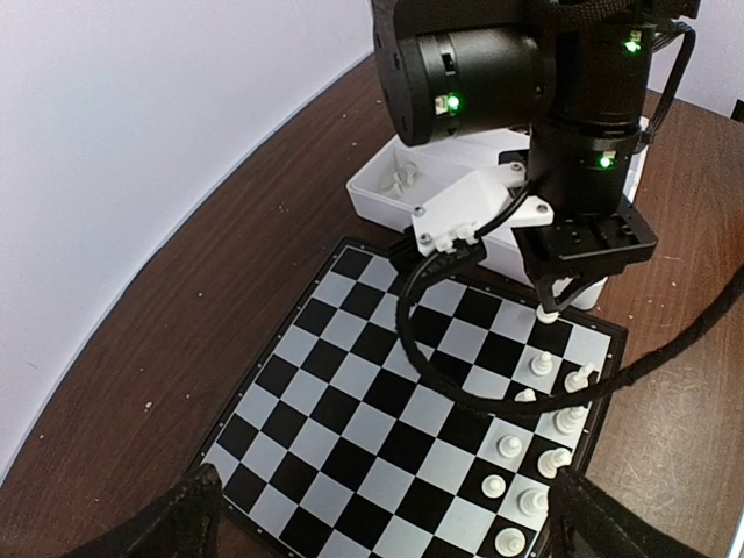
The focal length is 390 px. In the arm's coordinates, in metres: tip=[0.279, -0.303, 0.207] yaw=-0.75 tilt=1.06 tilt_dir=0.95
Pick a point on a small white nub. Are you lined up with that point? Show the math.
Small white nub: pixel (494, 485)
Going straight down, the gripper lands at: (442, 516)
Offset right in the picture ≈ 0.036 m
Offset up in the picture ≈ 0.019 m
Picture right, in the arm's axes = (cos(yaw), sin(yaw)) = (cos(-0.75), sin(-0.75)) = (0.732, -0.682)
Picture up, in the arm's axes = (-sin(yaw), cos(yaw)) = (0.682, 0.732)
Move = offset right × picture right + offset up × picture up = 0.036 × (0.732, -0.682) + 0.019 × (0.682, 0.732) = (0.039, -0.011) m
New position = tip + move = (0.279, -0.303) + (0.039, -0.011) = (0.318, -0.314) m
Distance to move = √(0.039² + (-0.011)²) = 0.041 m
Lined up (within 0.02 m)? 0.041 ≥ 0.02, so no
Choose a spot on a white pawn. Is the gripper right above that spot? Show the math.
White pawn: pixel (549, 464)
Going straight down, the gripper lands at: (442, 516)
Offset right in the picture ≈ 0.075 m
Offset up in the picture ≈ 0.028 m
Picture right, in the arm's axes = (cos(yaw), sin(yaw)) = (cos(-0.75), sin(-0.75)) = (0.732, -0.682)
Picture up, in the arm's axes = (-sin(yaw), cos(yaw)) = (0.682, 0.732)
Move = offset right × picture right + offset up × picture up = 0.075 × (0.732, -0.682) + 0.028 × (0.682, 0.732) = (0.074, -0.031) m
New position = tip + move = (0.279, -0.303) + (0.074, -0.031) = (0.353, -0.334) m
Distance to move = √(0.074² + (-0.031)²) = 0.080 m
Lined up (within 0.02 m)? 0.080 ≥ 0.02, so no
